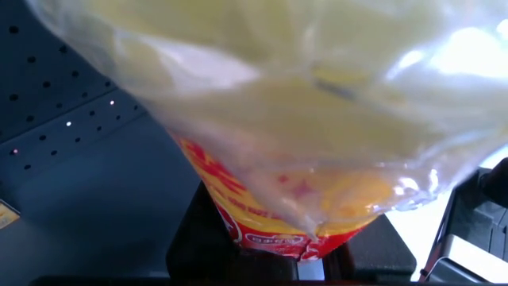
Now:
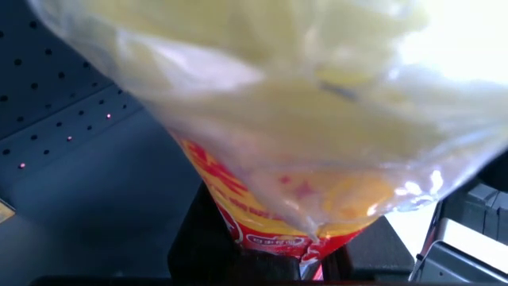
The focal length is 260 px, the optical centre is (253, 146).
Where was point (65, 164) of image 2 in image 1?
[72, 165]
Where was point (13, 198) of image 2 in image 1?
[18, 201]
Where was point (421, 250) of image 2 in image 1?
[425, 265]
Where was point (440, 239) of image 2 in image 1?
[446, 256]
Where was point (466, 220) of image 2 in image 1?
[472, 237]
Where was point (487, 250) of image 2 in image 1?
[493, 270]
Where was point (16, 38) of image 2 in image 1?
[31, 35]
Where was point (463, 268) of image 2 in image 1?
out of view
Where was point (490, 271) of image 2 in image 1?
out of view
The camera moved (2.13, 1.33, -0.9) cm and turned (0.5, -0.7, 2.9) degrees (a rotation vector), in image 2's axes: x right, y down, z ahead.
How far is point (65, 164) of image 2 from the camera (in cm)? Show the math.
Match in image 1: (72, 165)
Lens distortion: small
Corrected for the turn = (72, 165) rotated by (-0.5, 0.7, -2.9) degrees = (78, 176)
Shift in x = 78 − 65 = 13 px
Pixels from centre = 78 − 253 = -175 px
Depth = (focal length × move right − pixels from centre × move ahead) ÷ shift = (260 × 2.13 − (-175) × (-0.9)) ÷ 13 = (553.8 − 157.5) ÷ 13 = 396.3 ÷ 13 = 30.5 cm
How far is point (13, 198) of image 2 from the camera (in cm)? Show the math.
Match in image 1: (18, 201)
Lens distortion: small
Corrected for the turn = (18, 201) rotated by (-0.5, 0.7, -2.9) degrees = (26, 214)
Shift in y = 214 − 198 = 16 px
Pixels from centre = 214 − 146 = 68 px
Depth = (focal length × move down − pixels from centre × move ahead) ÷ shift = (260 × 1.33 − 68 × (-0.9)) ÷ 16 = (345.8 − (-61.2)) ÷ 16 = 407 ÷ 16 = 25.4 cm
